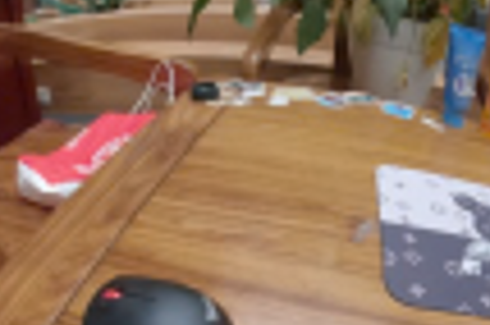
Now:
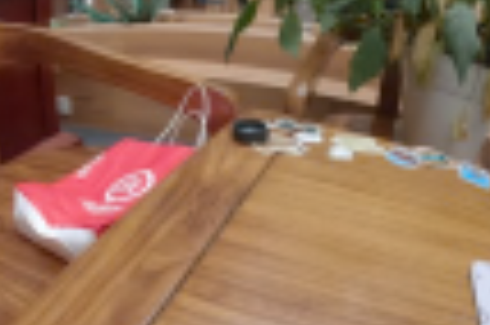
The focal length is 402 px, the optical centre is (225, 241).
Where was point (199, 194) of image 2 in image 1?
[165, 137]
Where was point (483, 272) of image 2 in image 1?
[387, 172]
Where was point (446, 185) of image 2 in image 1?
[369, 118]
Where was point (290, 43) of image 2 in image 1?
[245, 17]
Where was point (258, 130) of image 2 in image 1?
[210, 89]
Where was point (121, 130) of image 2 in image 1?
[97, 110]
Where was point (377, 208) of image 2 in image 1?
[303, 136]
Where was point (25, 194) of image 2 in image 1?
[26, 163]
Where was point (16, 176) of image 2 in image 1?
[12, 155]
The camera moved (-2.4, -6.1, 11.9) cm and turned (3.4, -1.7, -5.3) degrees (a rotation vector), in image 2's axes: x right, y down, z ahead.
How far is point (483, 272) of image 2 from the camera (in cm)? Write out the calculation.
In image 1: (387, 172)
Lens distortion: too large to triangulate
Depth ≈ 29.0 cm
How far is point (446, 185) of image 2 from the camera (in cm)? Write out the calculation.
In image 1: (369, 118)
Lens distortion: too large to triangulate
Depth ≈ 41.9 cm
